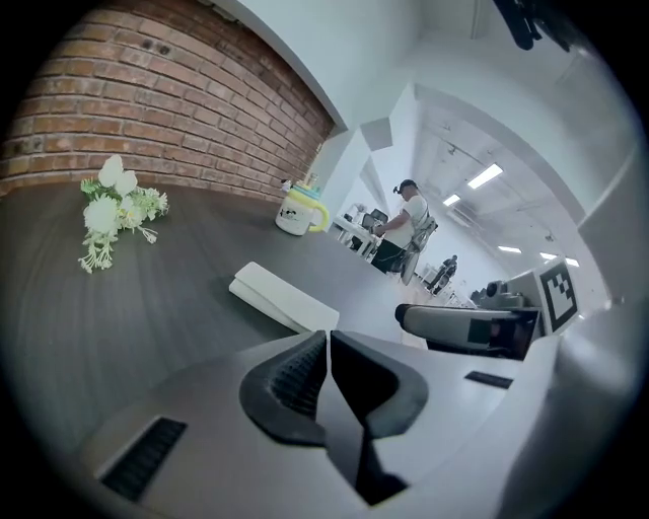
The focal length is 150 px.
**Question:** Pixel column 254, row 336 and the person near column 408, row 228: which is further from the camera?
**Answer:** The person near column 408, row 228

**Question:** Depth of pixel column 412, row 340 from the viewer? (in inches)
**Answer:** 67.1 inches

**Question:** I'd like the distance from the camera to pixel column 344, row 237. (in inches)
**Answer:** 96.7 inches

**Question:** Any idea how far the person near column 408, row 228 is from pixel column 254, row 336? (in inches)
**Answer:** 67.5 inches

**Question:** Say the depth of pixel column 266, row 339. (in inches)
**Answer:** 6.7 inches

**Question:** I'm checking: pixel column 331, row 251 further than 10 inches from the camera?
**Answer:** Yep

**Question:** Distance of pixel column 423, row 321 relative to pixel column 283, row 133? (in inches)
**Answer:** 39.8 inches

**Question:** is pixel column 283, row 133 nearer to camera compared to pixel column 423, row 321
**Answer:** Nope

